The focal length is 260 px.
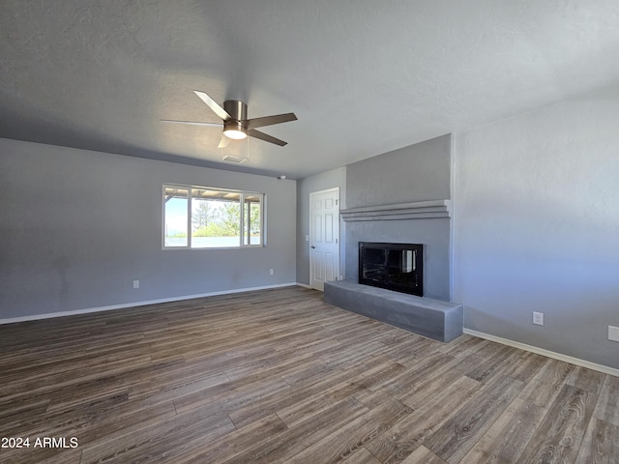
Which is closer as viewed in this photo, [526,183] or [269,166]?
[526,183]

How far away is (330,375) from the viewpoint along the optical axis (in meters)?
2.15

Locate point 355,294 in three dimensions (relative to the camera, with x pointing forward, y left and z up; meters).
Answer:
(3.84, -0.69, -0.93)

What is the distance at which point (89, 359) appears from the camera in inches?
96.3

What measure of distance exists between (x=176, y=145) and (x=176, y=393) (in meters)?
3.16

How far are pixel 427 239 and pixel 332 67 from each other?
8.14 feet

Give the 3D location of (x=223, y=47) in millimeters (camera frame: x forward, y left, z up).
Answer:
(1764, 588, 1265)

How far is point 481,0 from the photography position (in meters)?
1.44

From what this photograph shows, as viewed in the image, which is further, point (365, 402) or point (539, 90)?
point (539, 90)

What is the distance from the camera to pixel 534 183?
8.63ft

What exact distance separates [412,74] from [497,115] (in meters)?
1.37

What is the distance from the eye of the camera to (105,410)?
1.73 meters

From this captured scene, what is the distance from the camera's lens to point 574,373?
86.8 inches

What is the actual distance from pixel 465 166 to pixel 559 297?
1652 millimetres

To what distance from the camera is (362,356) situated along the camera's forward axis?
250 cm

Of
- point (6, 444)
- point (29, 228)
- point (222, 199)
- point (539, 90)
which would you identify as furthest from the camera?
point (222, 199)

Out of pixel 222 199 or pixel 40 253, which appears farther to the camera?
pixel 222 199

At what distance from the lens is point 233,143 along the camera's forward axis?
12.1 feet

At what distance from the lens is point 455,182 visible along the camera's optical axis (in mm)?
3242

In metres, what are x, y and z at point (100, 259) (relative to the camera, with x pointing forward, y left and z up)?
(3.98, 3.24, -0.43)

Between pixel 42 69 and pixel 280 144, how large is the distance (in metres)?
1.95

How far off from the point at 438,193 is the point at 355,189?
153cm

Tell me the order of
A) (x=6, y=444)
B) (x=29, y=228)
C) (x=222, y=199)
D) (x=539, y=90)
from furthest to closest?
1. (x=222, y=199)
2. (x=29, y=228)
3. (x=539, y=90)
4. (x=6, y=444)
